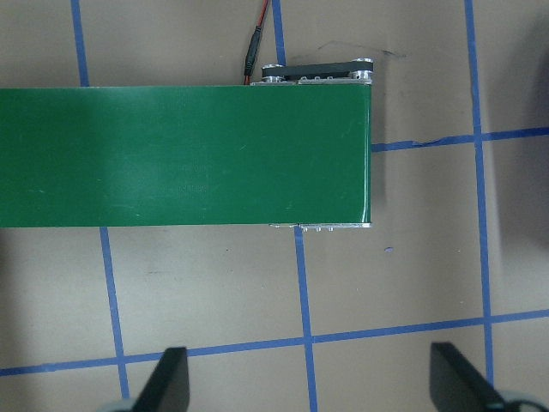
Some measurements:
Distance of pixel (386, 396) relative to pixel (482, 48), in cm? 47.1
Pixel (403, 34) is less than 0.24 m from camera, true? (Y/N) N.
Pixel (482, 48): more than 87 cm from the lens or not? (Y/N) N.
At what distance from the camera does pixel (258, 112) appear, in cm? 43.0
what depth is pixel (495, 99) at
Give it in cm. 50.3
